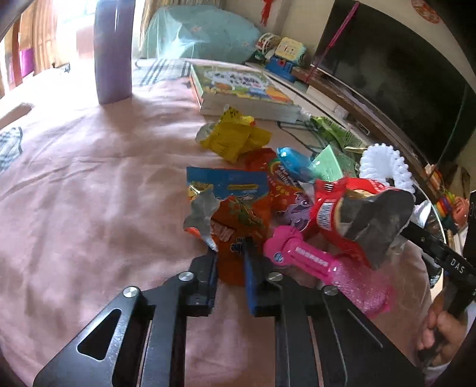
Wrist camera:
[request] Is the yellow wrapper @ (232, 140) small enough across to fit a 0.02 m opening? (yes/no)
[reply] no
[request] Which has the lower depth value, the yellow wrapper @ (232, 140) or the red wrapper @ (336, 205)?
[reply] the red wrapper
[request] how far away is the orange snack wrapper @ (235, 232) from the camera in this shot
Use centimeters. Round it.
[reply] ~11 cm
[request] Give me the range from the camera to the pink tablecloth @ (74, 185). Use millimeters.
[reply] ~123 mm
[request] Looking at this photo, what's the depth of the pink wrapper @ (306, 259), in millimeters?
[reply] ~103 mm
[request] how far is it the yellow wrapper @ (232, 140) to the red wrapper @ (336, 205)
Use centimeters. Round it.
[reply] ~10 cm
